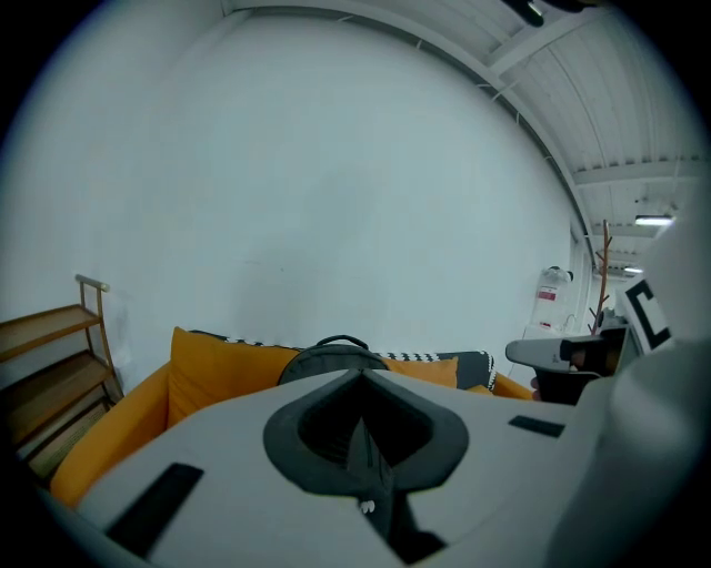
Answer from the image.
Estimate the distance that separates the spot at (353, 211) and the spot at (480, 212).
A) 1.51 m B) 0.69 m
B
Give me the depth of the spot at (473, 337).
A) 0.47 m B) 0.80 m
B
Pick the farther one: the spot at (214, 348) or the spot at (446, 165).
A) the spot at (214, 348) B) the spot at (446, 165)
B
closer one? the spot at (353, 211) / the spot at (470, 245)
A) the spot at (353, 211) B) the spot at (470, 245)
A
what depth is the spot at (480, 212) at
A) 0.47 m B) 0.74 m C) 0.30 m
B
